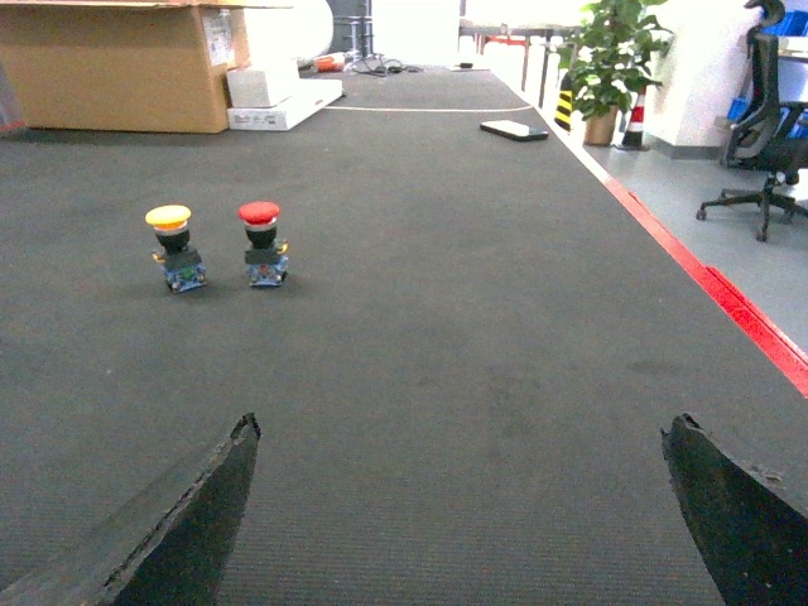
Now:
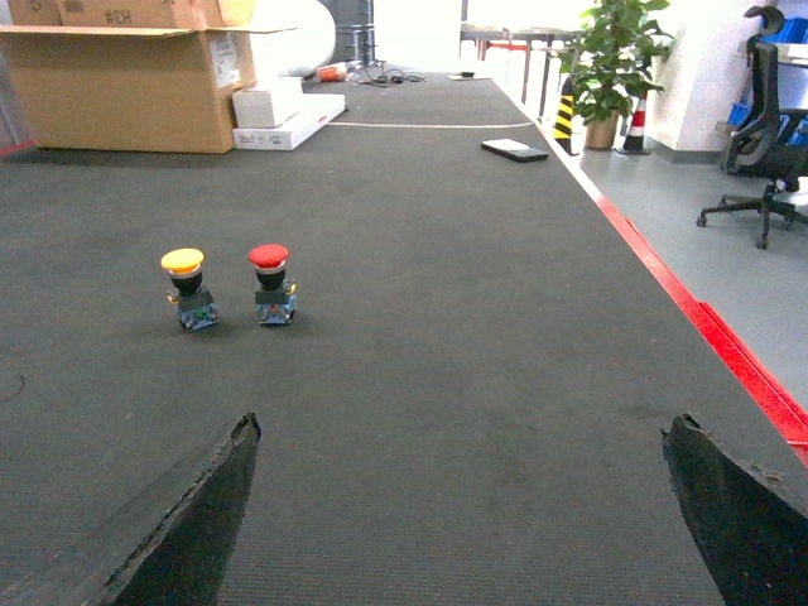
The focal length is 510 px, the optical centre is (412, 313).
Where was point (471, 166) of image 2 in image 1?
[470, 144]
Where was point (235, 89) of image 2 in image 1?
[229, 68]
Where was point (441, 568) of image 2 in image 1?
[438, 518]
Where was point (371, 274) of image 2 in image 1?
[367, 241]
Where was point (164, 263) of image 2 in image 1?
[149, 219]
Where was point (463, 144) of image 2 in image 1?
[462, 126]
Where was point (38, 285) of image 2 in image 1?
[20, 251]
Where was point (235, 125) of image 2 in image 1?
[229, 105]
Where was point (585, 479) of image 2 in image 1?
[592, 431]
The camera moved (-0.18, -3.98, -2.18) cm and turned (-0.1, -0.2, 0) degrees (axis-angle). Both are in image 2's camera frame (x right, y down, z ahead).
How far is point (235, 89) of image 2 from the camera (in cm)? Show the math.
Same point in image 1: (229, 68)
Lens distortion: small
With the camera's turn undone = (229, 68) rotated by (0.1, 0.2, 0) degrees = (231, 67)
Shift in y = 67 - 89 = -22 px
Pixels from centre = 67 - 313 = -246 px
Depth = (focal length * move down - pixels from centre * move ahead) / shift = (510 * (-3.98) - (-246) * (-2.18)) / (-22) = (-2029.8 - 536.28) / (-22) = -2566.08 / (-22) = 116.6 cm
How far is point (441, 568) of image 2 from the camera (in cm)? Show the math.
Same point in image 1: (438, 518)
Lens distortion: small
With the camera's turn undone = (438, 518) rotated by (0.1, 0.2, 0) degrees = (440, 517)
Shift in y = 517 - 568 = -51 px
Pixels from centre = 517 - 313 = 204 px
Depth = (focal length * move down - pixels from centre * move ahead) / shift = (510 * (-3.98) - 204 * (-2.18)) / (-51) = (-2029.8 - (-444.72)) / (-51) = -1585.08 / (-51) = 31.1 cm
